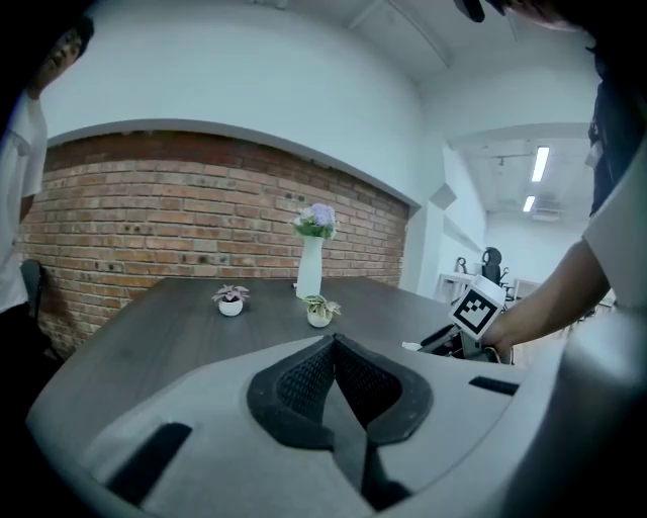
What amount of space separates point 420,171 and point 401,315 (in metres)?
1.324

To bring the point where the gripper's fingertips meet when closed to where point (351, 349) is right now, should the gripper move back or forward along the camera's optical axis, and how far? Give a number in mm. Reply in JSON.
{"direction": "back", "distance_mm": 29}

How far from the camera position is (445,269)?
2.141 meters

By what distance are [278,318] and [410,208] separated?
144.6 centimetres

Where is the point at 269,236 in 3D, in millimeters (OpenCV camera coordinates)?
(-294, -116, 735)

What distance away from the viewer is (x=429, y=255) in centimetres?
126.5

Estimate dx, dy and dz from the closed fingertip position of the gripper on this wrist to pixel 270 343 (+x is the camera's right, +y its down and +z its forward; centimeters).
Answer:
(-13.0, 12.5, 17.8)

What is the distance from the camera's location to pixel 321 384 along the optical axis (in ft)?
0.264

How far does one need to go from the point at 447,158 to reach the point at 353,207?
108.7 cm

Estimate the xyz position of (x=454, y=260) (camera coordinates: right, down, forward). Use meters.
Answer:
(2.364, 0.023, 2.383)

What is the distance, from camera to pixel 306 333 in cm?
34.7

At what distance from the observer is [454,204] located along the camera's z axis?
1.659m

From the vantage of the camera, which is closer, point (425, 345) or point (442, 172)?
point (425, 345)

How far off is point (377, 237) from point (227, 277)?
1.024 metres

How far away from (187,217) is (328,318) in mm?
723

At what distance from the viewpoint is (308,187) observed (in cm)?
80.4

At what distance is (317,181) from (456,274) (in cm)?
270.1

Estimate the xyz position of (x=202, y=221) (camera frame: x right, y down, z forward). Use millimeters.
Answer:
(-562, -172, 563)

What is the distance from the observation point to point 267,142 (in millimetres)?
588

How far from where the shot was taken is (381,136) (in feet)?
2.808

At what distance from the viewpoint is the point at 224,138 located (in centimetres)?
53.4

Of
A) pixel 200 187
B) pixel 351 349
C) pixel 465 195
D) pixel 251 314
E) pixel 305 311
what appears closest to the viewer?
pixel 351 349

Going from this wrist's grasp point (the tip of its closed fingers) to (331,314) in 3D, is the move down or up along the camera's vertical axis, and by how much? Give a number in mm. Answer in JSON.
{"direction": "down", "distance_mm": 81}

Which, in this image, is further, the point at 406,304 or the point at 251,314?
the point at 406,304

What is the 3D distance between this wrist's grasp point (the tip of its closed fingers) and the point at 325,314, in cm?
25.7

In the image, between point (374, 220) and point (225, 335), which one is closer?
point (225, 335)

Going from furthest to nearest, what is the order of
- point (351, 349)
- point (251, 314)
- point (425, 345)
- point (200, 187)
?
point (200, 187)
point (251, 314)
point (425, 345)
point (351, 349)
